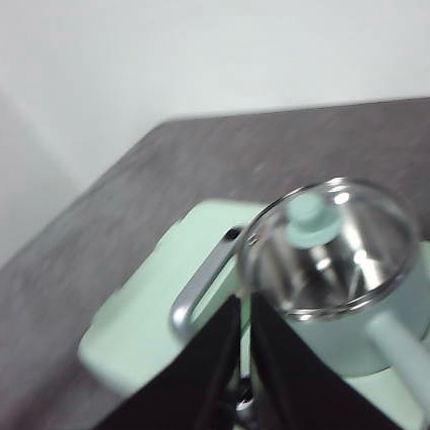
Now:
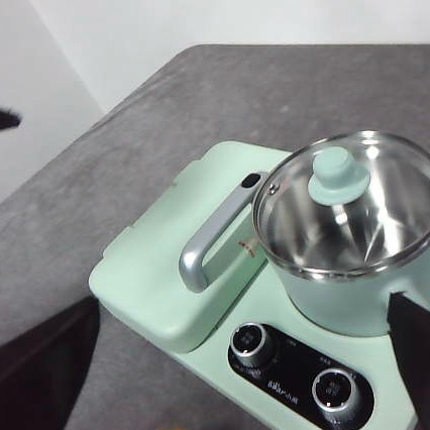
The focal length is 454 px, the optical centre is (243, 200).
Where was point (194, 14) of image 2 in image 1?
[167, 89]
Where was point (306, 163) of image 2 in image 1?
[282, 212]
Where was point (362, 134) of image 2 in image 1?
[331, 182]
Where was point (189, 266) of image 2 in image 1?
[178, 324]
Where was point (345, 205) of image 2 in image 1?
[323, 248]
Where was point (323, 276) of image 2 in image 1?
[311, 315]
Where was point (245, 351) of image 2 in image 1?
[243, 402]
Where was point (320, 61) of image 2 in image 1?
[288, 122]
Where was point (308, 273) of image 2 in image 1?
[297, 315]
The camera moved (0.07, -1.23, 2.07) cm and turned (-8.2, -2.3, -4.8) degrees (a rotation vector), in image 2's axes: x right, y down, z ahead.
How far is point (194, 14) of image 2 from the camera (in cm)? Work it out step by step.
In image 1: (167, 89)
Lens distortion: small
Corrected for the turn = (167, 89) rotated by (8.2, 2.3, 4.8) degrees = (195, 12)
Parallax in y = 12 - 14 = -2 px, too small to triangulate
Depth ≈ 103.8 cm
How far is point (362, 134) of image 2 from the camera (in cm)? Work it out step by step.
In image 1: (331, 182)
Lens distortion: small
Corrected for the turn = (331, 182) rotated by (8.2, 2.3, 4.8) degrees = (356, 124)
Parallax in y = 124 - 134 = -10 px
Pixels from centre = 124 - 200 = -76 px
Depth = (focal length × move down - pixels from centre × move ahead) / parallax = (454 × (-1.23) - (-76) × 2.07) / (-10) = (-558.42 - (-157.32)) / (-10) = -401.1 / (-10) = 40.1 cm
